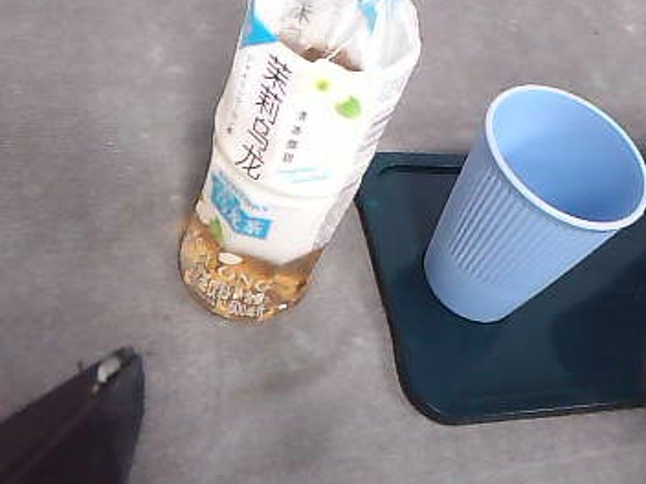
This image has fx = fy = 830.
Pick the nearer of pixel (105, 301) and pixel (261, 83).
Pixel (261, 83).
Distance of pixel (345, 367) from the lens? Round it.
40 cm.
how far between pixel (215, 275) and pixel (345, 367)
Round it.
8 cm.
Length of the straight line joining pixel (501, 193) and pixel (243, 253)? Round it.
11 cm.
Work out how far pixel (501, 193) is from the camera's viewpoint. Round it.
35 cm.
